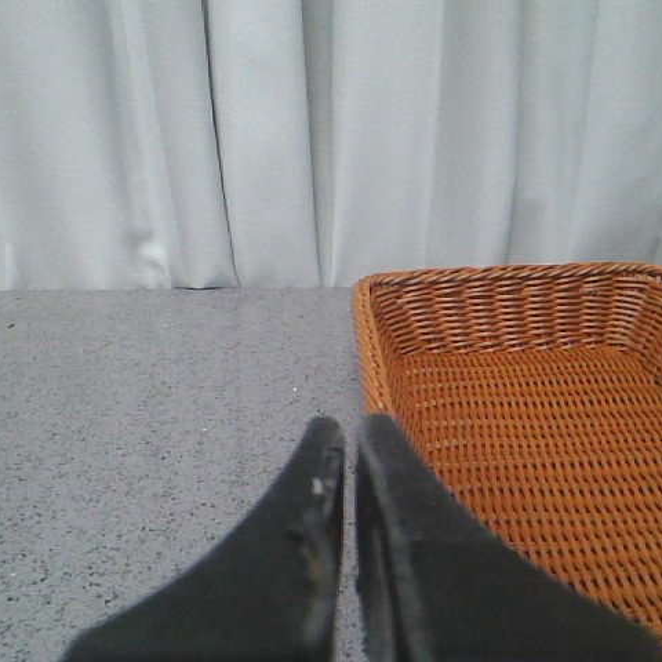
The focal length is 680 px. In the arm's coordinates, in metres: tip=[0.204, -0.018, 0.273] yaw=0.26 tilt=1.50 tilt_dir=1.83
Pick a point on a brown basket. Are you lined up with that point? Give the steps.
Brown basket: pixel (597, 406)
Going straight down, the gripper lands: below the image
Error right in the image ≈ 0.167 m
Error up in the image ≈ 0.275 m
Image right, in the arm's axes = (cos(yaw), sin(yaw)) = (cos(0.26), sin(0.26)) = (0.966, 0.257)
Image up, in the arm's axes = (-sin(yaw), cos(yaw)) = (-0.257, 0.966)
Move = error right · image right + error up · image up = 0.167 · (0.966, 0.257) + 0.275 · (-0.257, 0.966) = (0.091, 0.309) m
New position = tip + move = (0.204, -0.018) + (0.091, 0.309) = (0.295, 0.291) m
Distance to move = √(0.091² + 0.309²) = 0.322 m
Lined up (within 0.02 m)? 0.322 ≥ 0.02, so no
